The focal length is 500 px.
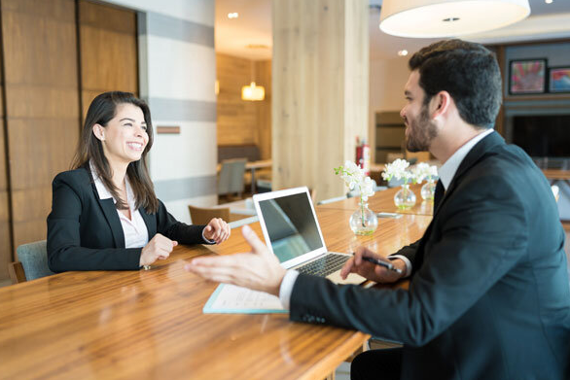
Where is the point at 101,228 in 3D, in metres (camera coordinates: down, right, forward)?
(0.15, -0.71, 1.93)

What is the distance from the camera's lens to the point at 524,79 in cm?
868

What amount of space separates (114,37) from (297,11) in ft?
6.56

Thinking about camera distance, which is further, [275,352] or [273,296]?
[273,296]

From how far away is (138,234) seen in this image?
2068 mm

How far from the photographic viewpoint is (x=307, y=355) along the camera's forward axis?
3.28ft

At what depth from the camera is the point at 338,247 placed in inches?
79.6

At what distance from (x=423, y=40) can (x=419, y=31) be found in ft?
22.5

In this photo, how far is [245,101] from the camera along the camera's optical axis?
11.5 metres

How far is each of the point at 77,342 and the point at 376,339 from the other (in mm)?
2117

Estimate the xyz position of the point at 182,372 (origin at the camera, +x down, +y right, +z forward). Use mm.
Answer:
(340, -191, 921)

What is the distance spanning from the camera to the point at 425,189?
144 inches

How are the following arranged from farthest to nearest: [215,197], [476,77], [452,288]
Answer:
[215,197], [476,77], [452,288]

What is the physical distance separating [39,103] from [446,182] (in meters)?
4.03

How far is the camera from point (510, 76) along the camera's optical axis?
879 cm

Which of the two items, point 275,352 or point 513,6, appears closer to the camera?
point 275,352

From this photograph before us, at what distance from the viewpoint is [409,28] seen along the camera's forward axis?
8.65 ft

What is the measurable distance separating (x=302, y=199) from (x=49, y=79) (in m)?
3.49

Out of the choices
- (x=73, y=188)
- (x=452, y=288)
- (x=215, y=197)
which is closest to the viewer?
(x=452, y=288)

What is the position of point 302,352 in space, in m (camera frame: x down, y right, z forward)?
(0.33, 0.04, 1.01)

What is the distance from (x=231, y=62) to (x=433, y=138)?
403 inches

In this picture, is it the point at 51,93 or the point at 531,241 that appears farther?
the point at 51,93

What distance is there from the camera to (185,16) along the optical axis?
560 cm
